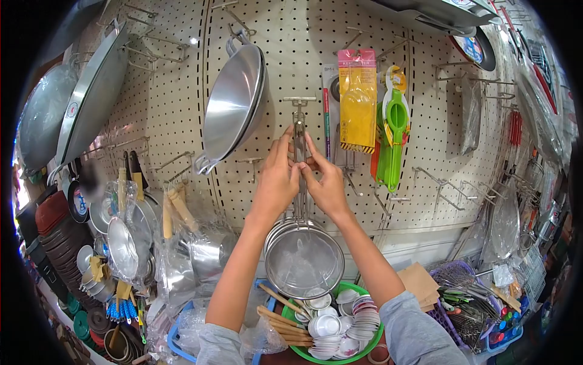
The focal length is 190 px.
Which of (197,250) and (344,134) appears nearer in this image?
(344,134)

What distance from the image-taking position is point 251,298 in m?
0.57

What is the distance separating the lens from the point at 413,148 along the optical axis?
0.43 meters

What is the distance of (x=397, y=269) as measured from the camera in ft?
2.30

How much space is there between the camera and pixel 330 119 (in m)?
0.40

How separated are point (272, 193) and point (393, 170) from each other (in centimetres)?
22.6

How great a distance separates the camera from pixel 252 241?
27.3 centimetres

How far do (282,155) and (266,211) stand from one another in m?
0.09

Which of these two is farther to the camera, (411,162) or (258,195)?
(411,162)

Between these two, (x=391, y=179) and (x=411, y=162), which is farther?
(x=411, y=162)

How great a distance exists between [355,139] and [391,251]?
55.4 cm

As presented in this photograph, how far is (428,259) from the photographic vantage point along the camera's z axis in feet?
2.26

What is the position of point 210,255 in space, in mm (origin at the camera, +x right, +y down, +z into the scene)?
(-221, 179, 408)

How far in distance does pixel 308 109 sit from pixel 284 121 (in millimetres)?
64

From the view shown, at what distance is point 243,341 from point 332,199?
46.3 cm

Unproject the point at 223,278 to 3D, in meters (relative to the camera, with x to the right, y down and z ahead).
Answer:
(-0.123, 0.155, 0.259)

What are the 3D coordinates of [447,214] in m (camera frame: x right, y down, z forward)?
(0.540, 0.111, 0.516)

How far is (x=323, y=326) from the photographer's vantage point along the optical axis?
1.423 feet

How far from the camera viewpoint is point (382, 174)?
0.36m

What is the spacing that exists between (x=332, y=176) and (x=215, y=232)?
1.071ft

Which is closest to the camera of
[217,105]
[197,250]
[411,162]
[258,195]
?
[258,195]

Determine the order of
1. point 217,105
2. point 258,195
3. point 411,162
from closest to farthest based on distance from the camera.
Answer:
point 258,195
point 217,105
point 411,162

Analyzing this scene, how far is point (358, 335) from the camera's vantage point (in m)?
0.40
